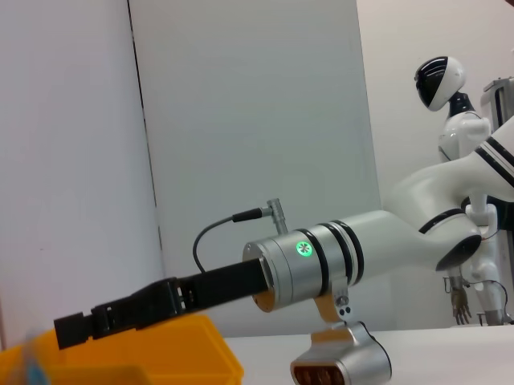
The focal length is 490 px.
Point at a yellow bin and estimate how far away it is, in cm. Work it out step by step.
Pixel: (182, 350)
Edges: (34, 350), (229, 350)
Size in the image = 229 − 34 = 195 px
Real size ≈ 20.8 cm
Distance from the camera = focal length × real size / size in the image = 490 × 20.8 / 195 = 52.3 cm
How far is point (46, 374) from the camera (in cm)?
41.9
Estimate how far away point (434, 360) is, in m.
0.622
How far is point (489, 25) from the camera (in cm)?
239.1
